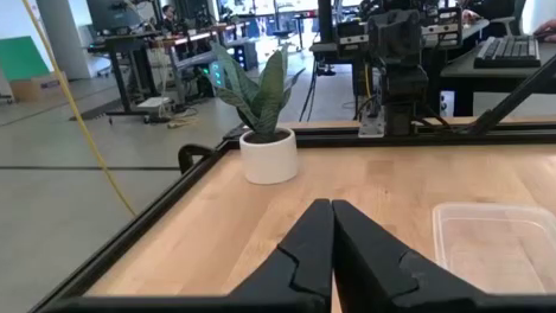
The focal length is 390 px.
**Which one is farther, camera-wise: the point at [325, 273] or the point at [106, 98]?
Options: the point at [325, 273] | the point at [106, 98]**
the point at [106, 98]

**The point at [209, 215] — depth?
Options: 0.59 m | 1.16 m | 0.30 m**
0.59 m

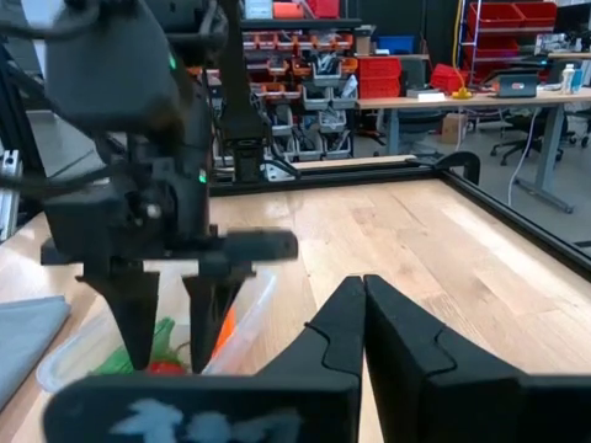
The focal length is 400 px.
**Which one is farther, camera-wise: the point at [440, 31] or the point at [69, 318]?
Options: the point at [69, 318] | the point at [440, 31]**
the point at [440, 31]

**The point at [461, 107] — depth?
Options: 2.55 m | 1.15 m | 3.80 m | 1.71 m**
2.55 m

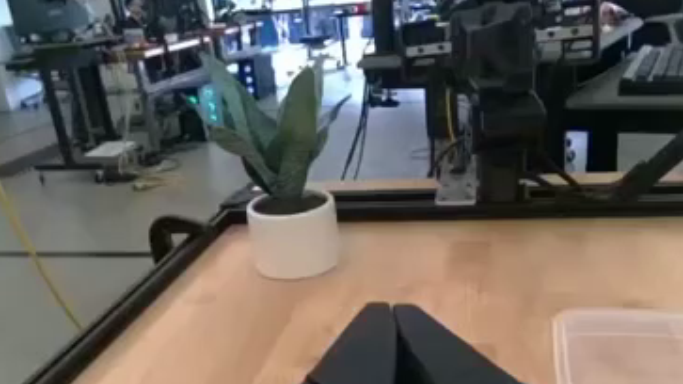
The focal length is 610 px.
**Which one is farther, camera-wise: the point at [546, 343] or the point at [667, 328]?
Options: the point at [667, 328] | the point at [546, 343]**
the point at [546, 343]

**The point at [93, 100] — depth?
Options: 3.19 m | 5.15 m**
5.15 m

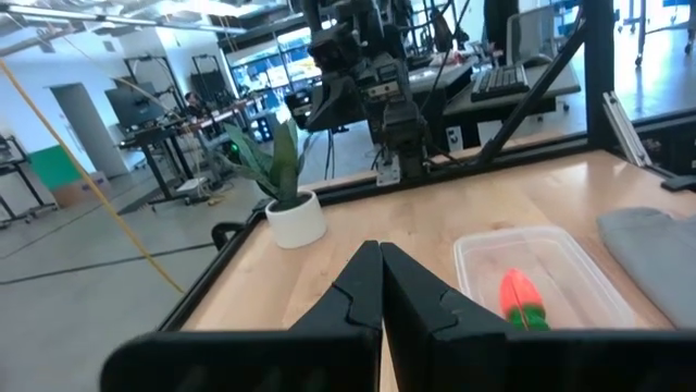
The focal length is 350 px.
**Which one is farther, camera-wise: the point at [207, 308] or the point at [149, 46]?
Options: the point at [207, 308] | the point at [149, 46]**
the point at [149, 46]

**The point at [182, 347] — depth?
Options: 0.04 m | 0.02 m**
0.04 m

